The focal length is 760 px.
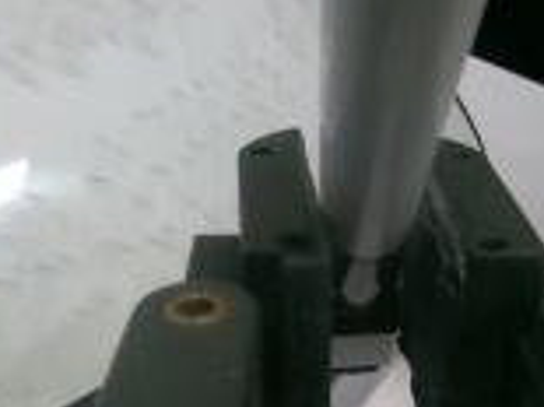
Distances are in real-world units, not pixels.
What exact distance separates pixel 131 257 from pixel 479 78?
38.4 centimetres

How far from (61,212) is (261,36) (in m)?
0.12

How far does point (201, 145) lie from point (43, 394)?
0.10m

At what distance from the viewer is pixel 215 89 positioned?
0.27 metres

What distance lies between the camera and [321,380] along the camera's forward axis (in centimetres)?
8.8

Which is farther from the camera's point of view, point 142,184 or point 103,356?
point 142,184

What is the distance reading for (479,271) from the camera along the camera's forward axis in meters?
0.08

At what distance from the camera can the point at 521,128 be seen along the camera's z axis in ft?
1.62

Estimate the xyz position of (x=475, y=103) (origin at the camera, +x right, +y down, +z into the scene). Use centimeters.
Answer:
(13.6, -6.6, 51.2)

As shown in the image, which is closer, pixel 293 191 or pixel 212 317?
pixel 212 317

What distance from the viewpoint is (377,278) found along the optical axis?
9.8 cm

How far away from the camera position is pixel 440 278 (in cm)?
8.9

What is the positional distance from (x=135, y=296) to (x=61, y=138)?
5.0 centimetres

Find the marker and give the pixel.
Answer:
(422, 8)

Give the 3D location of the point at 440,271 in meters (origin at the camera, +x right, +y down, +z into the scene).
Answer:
(0.020, 0.008, 0.090)

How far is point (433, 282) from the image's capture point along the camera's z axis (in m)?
0.09

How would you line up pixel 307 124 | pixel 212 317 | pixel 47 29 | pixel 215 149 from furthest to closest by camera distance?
1. pixel 307 124
2. pixel 215 149
3. pixel 47 29
4. pixel 212 317

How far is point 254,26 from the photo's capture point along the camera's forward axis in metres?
0.29
